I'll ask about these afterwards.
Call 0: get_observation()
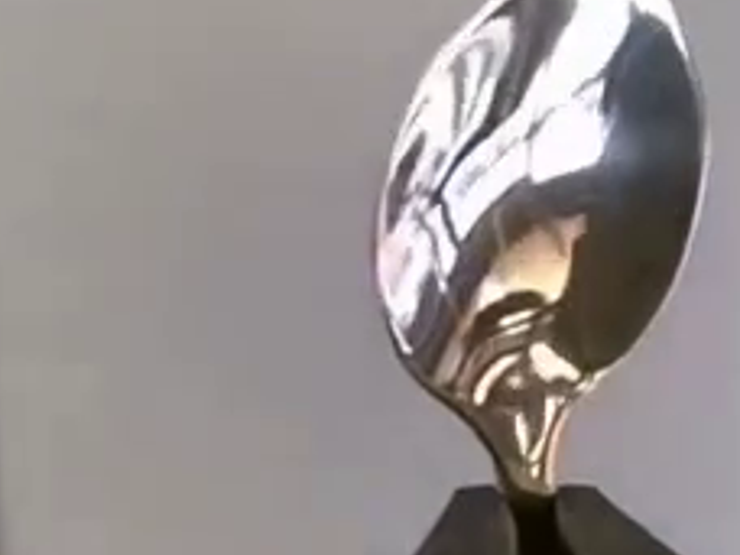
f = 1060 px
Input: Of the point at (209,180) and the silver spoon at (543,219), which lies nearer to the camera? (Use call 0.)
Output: the silver spoon at (543,219)
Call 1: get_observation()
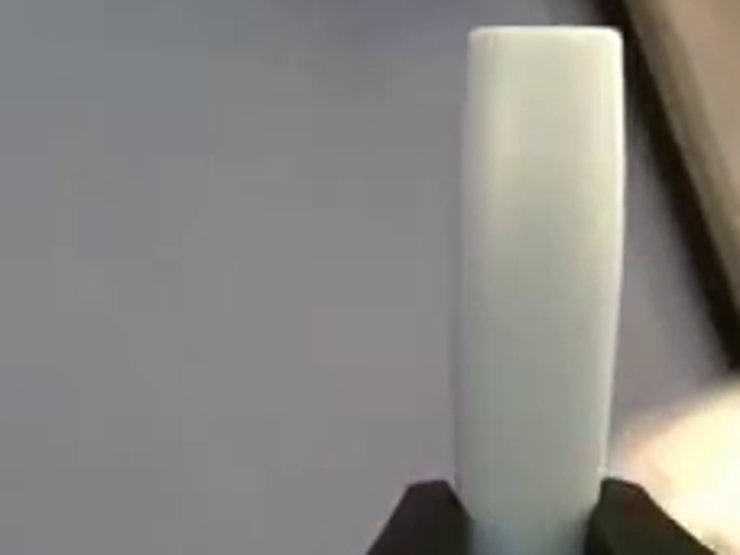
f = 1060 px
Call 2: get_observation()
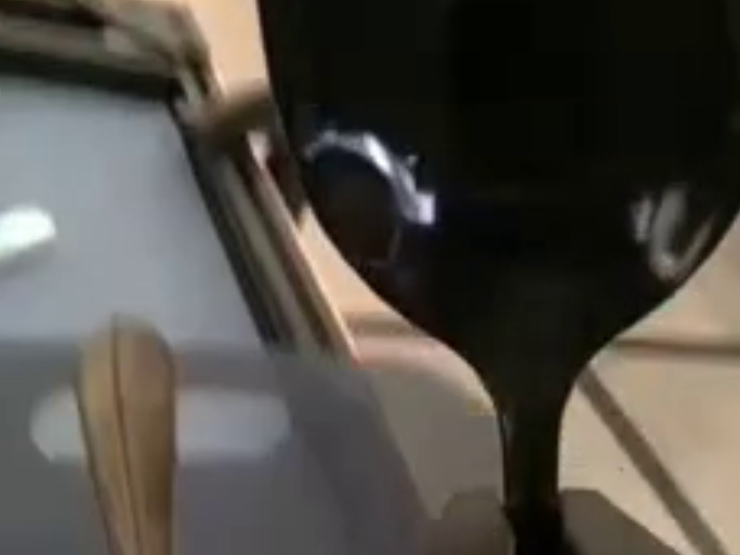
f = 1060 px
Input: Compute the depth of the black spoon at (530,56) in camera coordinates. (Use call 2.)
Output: 3.8 inches
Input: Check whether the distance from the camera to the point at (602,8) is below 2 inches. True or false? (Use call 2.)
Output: false
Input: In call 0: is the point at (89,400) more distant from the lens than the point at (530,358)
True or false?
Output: true
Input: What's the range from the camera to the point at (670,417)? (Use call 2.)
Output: 80.6 inches
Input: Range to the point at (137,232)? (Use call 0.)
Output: 5.9 inches
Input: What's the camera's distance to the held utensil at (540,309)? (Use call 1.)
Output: 3.7 inches
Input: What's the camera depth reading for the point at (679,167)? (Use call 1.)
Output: 15.6 inches
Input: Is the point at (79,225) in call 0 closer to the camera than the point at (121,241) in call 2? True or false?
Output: true
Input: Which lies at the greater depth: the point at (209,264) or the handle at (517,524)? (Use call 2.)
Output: the point at (209,264)
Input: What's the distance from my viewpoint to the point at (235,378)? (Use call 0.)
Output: 6.1 inches
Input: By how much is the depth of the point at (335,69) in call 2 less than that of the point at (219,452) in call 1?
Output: 6.0 inches
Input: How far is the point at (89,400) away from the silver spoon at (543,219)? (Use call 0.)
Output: 3.1 inches
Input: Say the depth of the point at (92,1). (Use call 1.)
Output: 10.6 inches
